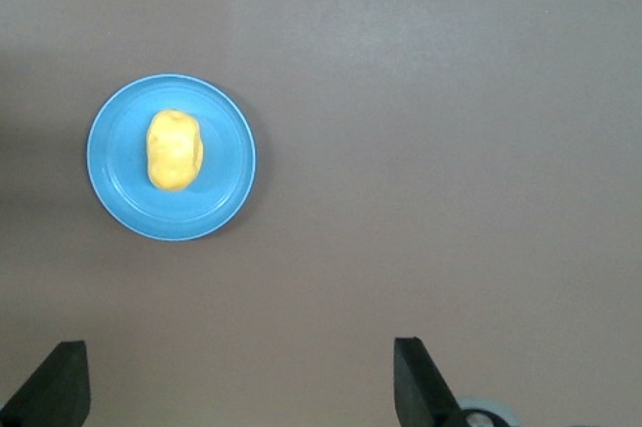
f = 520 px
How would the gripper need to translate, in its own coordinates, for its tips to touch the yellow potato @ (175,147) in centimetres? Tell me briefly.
9.7 cm to the left, 2.5 cm up and 42.2 cm forward in the gripper frame.
